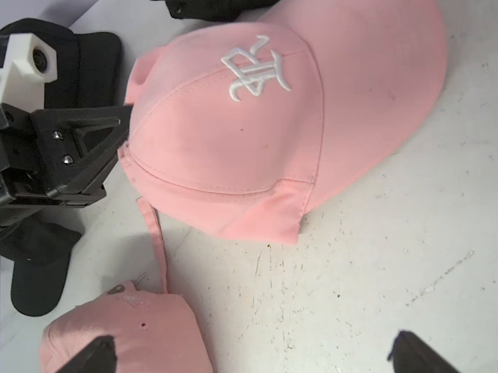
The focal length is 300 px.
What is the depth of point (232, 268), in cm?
29.3
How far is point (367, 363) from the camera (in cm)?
22.0
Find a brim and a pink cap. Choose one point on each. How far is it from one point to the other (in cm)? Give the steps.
Brim: pixel (362, 9), depth ≈ 17.7 cm
Pink cap: pixel (274, 104), depth ≈ 17.5 cm
Offset across the image ≈ 7.6 cm
Depth offset = 17.7 - 17.5 = 0.2 cm
Distance = sqrt(offset across the image^2 + depth offset^2) = sqrt(7.6^2 + 0.2^2) = 7.6 cm
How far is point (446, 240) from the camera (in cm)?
19.9
